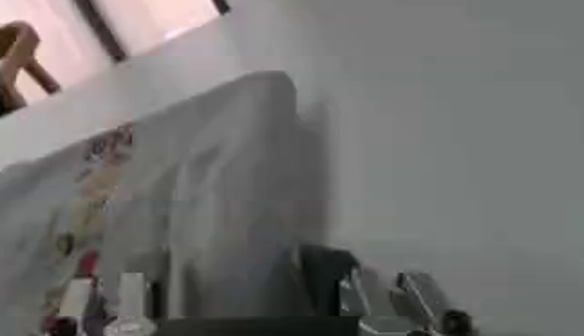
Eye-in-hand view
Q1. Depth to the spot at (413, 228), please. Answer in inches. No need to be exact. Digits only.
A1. 9

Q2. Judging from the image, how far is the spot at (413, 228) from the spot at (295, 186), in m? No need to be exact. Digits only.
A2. 0.07

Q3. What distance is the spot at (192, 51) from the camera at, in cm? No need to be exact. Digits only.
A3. 52

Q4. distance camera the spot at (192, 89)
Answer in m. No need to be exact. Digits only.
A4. 0.45

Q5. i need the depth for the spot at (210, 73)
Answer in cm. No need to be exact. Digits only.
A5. 46

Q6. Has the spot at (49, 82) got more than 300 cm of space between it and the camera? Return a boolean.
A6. false

